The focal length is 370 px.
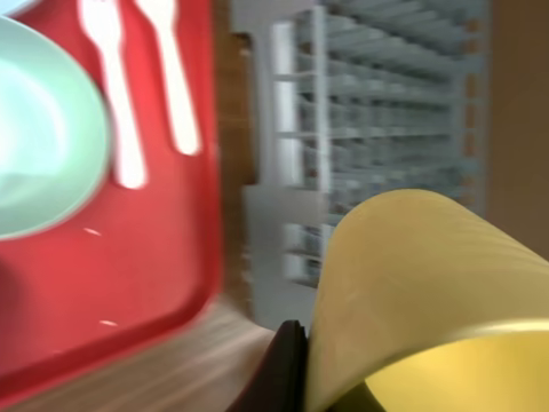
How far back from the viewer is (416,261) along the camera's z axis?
0.082 metres

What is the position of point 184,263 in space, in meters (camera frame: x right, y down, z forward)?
(-0.082, 0.053, 0.353)

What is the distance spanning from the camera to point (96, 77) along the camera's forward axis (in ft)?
0.937

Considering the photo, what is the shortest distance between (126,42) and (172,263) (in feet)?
0.607

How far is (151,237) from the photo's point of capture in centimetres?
32.8

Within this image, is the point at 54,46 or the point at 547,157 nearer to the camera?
the point at 54,46

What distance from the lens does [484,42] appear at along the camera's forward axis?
25.15 inches

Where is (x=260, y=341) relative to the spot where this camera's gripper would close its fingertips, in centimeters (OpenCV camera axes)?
(-2.4, 12.1, 33.2)

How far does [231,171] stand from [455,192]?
1.686 ft

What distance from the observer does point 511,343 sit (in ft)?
0.349

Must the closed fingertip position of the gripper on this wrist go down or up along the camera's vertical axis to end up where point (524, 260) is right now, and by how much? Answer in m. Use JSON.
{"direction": "up", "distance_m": 0.022}

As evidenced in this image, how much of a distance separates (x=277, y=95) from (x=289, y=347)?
299 millimetres

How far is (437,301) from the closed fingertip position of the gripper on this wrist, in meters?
0.040

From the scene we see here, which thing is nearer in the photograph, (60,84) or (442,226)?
(442,226)

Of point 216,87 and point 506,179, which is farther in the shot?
point 506,179

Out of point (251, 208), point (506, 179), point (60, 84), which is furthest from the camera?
point (506, 179)

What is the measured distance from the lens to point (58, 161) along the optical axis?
10.61 inches

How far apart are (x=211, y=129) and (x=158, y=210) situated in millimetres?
85

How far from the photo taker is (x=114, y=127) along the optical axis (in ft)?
0.962

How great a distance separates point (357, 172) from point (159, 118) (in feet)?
0.926

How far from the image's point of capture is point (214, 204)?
0.357 meters

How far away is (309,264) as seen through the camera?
0.367 meters

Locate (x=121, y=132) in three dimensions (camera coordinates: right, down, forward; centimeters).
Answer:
(-11.5, -5.6, 29.5)

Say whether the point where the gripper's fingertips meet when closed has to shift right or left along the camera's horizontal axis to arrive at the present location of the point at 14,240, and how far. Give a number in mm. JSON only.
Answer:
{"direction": "left", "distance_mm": 180}

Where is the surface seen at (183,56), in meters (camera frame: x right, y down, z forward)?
(-0.078, -0.129, 0.330)

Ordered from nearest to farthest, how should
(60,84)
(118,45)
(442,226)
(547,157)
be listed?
(442,226)
(60,84)
(118,45)
(547,157)

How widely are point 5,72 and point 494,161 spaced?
730mm
